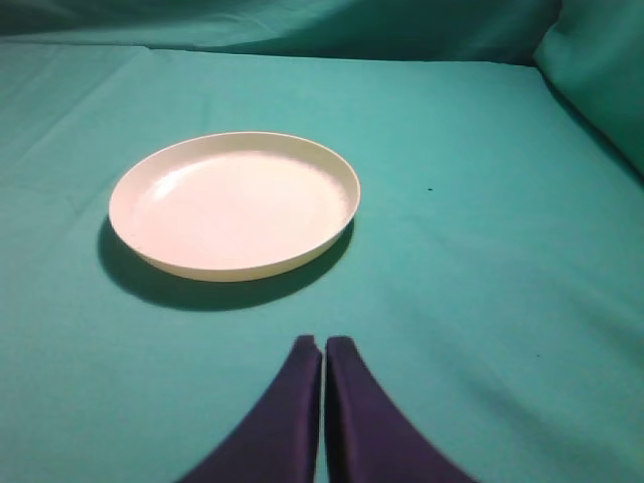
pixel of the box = Can't see any box
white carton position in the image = Not found
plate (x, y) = (233, 204)
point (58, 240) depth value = 14 inches
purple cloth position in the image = No purple cloth visible
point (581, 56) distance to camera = 21 inches
